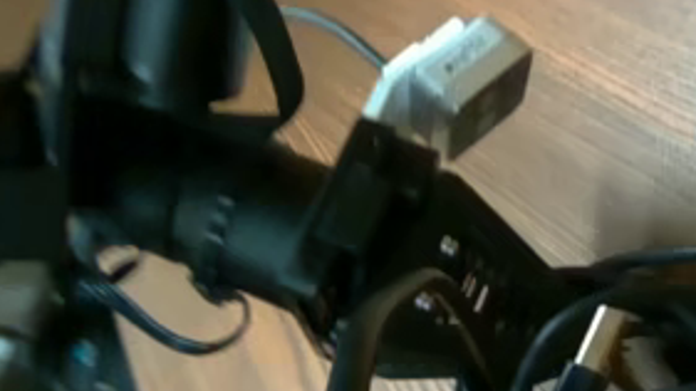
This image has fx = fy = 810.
- For this image, determine the depth of the spot at pixel column 400, row 45.
[A] 57 mm
[B] 254 mm
[C] 121 mm
[D] 534 mm
- [D] 534 mm
- Camera distance of the spot at pixel column 593, row 100?
[A] 249 mm
[B] 387 mm
[C] 103 mm
[D] 161 mm
- [B] 387 mm
- So is the spot at pixel column 432, row 105 further from the camera than 200 mm, would you say?
[A] No
[B] Yes
- [B] Yes
